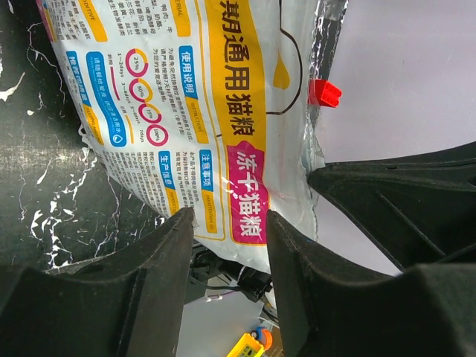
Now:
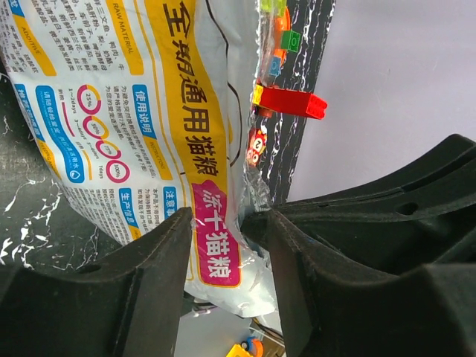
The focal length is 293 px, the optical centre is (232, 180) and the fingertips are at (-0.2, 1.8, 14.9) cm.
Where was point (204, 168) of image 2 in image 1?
[241, 129]
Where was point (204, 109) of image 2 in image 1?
[245, 67]
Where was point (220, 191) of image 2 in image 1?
[256, 150]
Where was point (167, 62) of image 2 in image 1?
[213, 23]
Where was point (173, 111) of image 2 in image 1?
[216, 71]
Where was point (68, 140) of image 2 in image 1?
[113, 105]
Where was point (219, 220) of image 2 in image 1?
[252, 182]
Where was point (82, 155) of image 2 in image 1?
[125, 120]
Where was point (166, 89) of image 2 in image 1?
[210, 50]
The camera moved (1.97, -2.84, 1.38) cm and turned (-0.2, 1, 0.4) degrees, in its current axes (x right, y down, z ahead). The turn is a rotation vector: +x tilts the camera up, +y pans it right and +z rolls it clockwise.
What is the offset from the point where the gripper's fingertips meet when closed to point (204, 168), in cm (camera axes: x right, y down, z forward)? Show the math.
In image 1: (241, 129)
Lens distortion: small
With the camera's turn undone = (241, 129) rotated by (0.2, -1, -0.4) degrees = (236, 128)
Disparity in y = 128 - 168 = -40 px
Pixels from centre = 128 - 180 = -52 px
Depth = (focal length * move down - pixels from centre * move ahead) / disparity = (293 * (-2.84) - (-52) * 1.38) / (-40) = (-832.12 - (-71.76)) / (-40) = -760.36 / (-40) = 19.0 cm
Right of the camera = (x - centre x) * depth / focal length = (204 - 232) * 19.0 / 293 = -1.8 cm
Down from the camera = (y - centre y) * depth / focal length = (168 - 180) * 19.0 / 293 = -0.8 cm
From the fingertips = (right, down, depth) - fingertips = (-1.8, -0.8, 19.0) - (-0.2, 1.8, 14.9) = (-1.6, -2.6, 4.1) cm
If I closed now, would that point be between the fingertips? no
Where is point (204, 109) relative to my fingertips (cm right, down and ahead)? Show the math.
In image 1: (245, 67)
Lens distortion: small
With the camera's turn undone = (245, 67) rotated by (0.2, -1, -0.4) degrees = (239, 66)
Disparity in y = 66 - 109 = -43 px
Pixels from centre = 66 - 180 = -114 px
Depth = (focal length * move down - pixels from centre * move ahead) / disparity = (293 * (-2.84) - (-114) * 1.38) / (-43) = (-832.12 - (-157.32)) / (-43) = -674.8 / (-43) = 15.7 cm
Right of the camera = (x - centre x) * depth / focal length = (204 - 232) * 15.7 / 293 = -1.5 cm
Down from the camera = (y - centre y) * depth / focal length = (109 - 180) * 15.7 / 293 = -3.8 cm
From the fingertips = (right, down, depth) - fingertips = (-1.5, -3.8, 15.7) - (-0.2, 1.8, 14.9) = (-1.3, -5.6, 0.8) cm
If I closed now, would that point be between the fingertips? no
